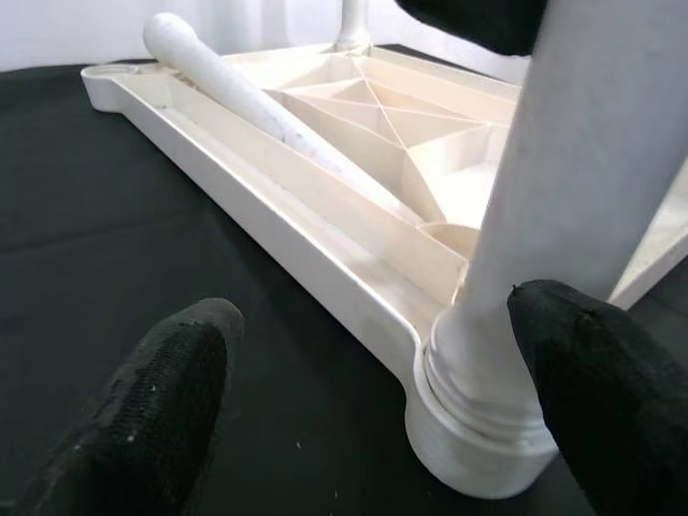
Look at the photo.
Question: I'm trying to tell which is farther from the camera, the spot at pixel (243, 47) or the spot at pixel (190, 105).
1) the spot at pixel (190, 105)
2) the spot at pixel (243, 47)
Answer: 2) the spot at pixel (243, 47)

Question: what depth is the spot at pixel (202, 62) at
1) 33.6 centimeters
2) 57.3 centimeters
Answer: 1) 33.6 centimeters

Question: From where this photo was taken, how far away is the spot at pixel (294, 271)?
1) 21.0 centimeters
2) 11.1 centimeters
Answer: 1) 21.0 centimeters

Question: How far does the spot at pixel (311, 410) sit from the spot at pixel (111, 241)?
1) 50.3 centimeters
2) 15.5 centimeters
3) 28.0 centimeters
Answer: 2) 15.5 centimeters

